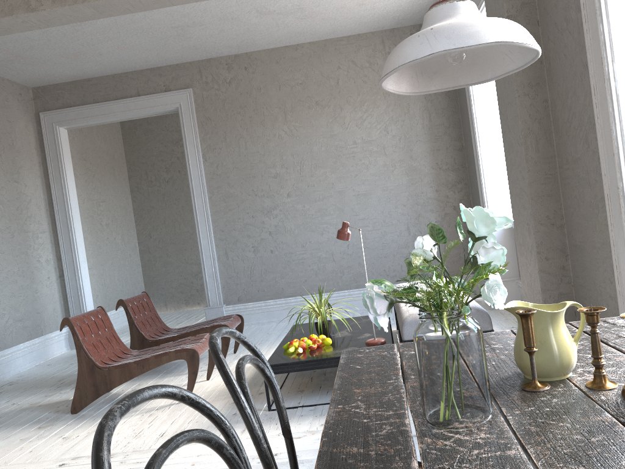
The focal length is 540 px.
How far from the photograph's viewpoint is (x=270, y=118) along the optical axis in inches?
257

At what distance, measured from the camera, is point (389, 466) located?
0.90m

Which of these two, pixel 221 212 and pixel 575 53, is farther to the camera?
pixel 221 212

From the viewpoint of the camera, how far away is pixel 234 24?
221 inches

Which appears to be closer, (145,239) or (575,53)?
(575,53)

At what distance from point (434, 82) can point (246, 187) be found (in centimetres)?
529

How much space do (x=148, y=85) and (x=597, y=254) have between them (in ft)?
18.3

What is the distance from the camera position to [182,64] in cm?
658

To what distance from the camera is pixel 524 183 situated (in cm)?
344

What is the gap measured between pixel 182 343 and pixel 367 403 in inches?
130

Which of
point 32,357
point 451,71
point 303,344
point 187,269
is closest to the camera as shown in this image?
point 451,71

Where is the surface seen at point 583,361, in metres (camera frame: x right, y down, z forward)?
(0.59, 0.30, 1.29)

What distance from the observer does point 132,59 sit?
6.23 m

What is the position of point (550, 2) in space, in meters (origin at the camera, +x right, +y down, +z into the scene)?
(1.24, -1.33, 3.12)

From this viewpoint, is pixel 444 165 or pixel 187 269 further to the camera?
pixel 187 269

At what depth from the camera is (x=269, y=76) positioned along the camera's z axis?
21.4 feet

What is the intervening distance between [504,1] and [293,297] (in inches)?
166

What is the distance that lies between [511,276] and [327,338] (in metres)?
2.61

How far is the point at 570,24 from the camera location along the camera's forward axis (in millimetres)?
2884

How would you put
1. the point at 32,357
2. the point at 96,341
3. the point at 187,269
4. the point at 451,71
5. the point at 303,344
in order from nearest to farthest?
the point at 451,71, the point at 303,344, the point at 96,341, the point at 32,357, the point at 187,269

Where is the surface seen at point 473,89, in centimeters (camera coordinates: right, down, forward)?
(140, -148, 551)

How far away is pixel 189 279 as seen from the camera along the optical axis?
29.8ft

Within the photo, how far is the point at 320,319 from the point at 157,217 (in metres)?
5.94
